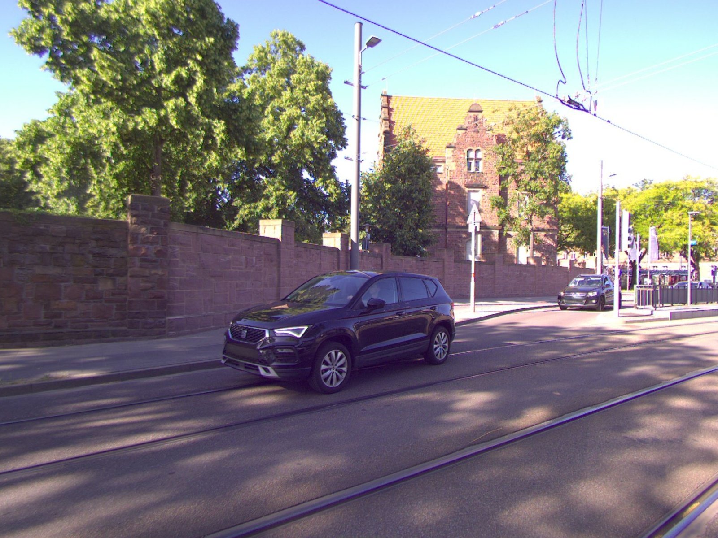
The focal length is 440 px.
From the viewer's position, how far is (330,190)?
33208 mm

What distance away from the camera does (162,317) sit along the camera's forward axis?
900 centimetres

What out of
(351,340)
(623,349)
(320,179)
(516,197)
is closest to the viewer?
(351,340)

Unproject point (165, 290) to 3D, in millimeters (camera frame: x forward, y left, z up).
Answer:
(9146, 3982, -419)

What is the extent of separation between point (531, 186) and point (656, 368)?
1437 inches

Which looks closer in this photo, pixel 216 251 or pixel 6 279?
pixel 6 279

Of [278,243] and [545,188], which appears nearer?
[278,243]

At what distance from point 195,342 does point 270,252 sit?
15.6ft

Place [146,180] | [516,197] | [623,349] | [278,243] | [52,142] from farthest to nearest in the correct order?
[516,197] > [146,180] > [52,142] > [278,243] > [623,349]

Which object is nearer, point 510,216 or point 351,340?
point 351,340

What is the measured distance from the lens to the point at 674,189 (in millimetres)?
50272

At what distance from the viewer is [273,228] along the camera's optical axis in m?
12.9

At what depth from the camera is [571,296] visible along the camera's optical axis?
65.8ft

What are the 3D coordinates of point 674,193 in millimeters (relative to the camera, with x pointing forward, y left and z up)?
(47729, -34171, 7917)

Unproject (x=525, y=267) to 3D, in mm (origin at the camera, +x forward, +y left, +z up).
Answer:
(29870, -11285, 113)

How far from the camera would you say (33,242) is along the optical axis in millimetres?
7943

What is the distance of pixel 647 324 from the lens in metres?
13.9

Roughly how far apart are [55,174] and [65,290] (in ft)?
27.7

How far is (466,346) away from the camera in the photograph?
936 centimetres

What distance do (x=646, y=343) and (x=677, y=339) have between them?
59.3 inches

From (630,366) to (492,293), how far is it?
20.2m

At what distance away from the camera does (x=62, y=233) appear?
8.18 m

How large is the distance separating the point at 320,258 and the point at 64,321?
8.41 m
